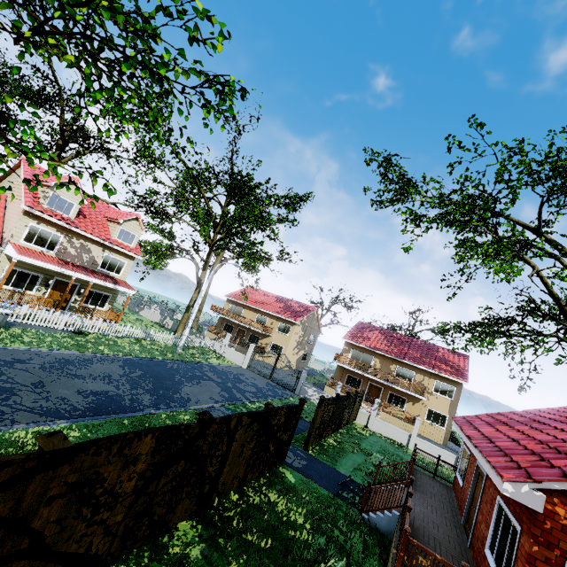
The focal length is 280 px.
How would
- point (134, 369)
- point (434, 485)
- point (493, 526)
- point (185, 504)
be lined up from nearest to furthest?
point (185, 504) < point (493, 526) < point (434, 485) < point (134, 369)

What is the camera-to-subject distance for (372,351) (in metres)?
34.1

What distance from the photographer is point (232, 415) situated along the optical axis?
7.28m

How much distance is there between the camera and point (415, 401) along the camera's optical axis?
30688mm

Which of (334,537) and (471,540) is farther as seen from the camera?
(471,540)

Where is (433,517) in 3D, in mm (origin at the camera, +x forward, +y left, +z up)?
(9648, -5111, -7975)

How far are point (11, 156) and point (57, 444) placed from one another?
362cm

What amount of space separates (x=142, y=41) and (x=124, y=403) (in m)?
12.6

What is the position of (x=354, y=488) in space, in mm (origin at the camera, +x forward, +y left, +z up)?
(11320, -2848, -8190)

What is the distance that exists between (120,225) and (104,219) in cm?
175

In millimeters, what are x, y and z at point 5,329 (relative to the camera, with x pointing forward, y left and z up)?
(14516, 14221, -2336)

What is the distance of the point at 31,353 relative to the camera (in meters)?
13.0

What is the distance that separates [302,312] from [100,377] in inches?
1196

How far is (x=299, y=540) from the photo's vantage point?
7.31 meters

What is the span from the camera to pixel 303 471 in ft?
36.6

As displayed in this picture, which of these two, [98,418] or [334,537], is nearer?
[334,537]

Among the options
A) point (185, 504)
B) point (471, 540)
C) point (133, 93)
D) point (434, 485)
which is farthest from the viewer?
point (434, 485)

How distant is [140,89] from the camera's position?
3684mm

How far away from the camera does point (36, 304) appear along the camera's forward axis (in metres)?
18.1

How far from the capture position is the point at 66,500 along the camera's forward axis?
4.06m

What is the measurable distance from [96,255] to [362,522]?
23540 millimetres

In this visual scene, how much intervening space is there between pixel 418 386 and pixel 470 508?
2305cm

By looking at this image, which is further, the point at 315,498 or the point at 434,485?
the point at 434,485
